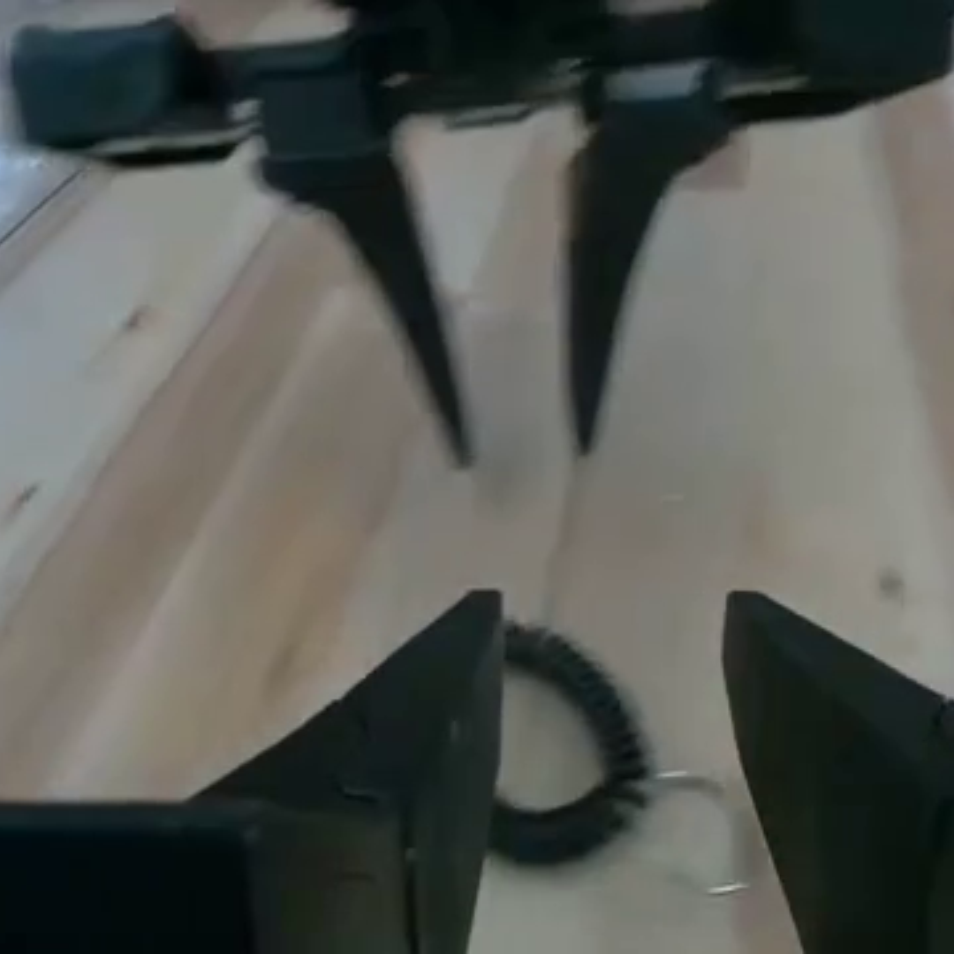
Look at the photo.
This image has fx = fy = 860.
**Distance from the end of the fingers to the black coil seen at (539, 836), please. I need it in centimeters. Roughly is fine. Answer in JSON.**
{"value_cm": 7}

